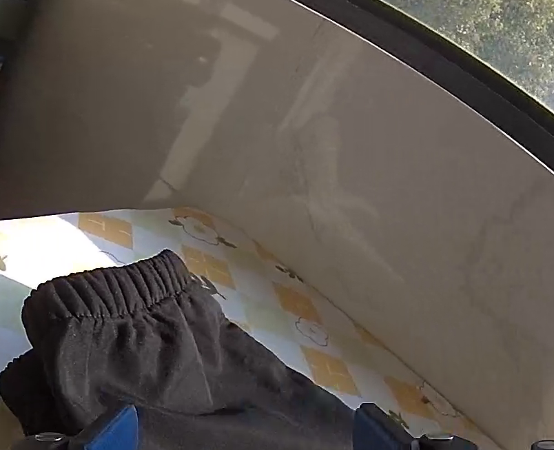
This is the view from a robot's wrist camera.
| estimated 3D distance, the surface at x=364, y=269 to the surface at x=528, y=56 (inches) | 14.3 |
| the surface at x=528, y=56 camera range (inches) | 23.4 |
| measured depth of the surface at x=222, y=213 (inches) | 25.2 |
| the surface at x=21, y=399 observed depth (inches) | 8.2 |
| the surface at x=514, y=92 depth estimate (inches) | 22.7 |
